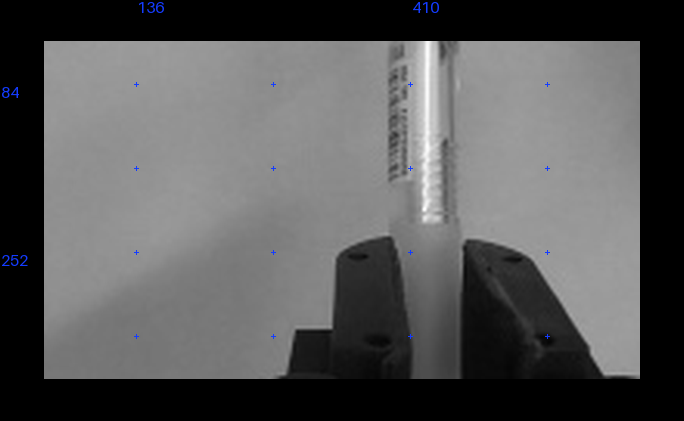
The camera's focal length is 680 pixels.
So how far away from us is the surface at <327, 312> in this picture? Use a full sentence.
Seen from the camera, the surface at <327, 312> lies at a depth of 14cm.

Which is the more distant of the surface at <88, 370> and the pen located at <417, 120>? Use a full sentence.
From the camera's viewpoint, the farther of the surface at <88, 370> and the pen located at <417, 120> is the surface at <88, 370>.

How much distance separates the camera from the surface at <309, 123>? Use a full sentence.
Along the camera's viewing axis, the surface at <309, 123> is 15cm out.

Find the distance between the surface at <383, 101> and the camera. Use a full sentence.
Seen from the camera, the surface at <383, 101> lies at a depth of 16cm.

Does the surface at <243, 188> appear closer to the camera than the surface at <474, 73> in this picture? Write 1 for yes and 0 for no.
1

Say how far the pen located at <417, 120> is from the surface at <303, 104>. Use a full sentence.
distance from the pen located at <417, 120> to the surface at <303, 104> is roughly 6cm

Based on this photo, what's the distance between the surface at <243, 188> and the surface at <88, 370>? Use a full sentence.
The direct distance between the surface at <243, 188> and the surface at <88, 370> works out to 5cm.

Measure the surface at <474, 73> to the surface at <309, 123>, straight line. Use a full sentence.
The actual distance between the surface at <474, 73> and the surface at <309, 123> is close to 5cm.

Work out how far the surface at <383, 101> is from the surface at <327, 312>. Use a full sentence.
The surface at <383, 101> and the surface at <327, 312> are 5cm apart.

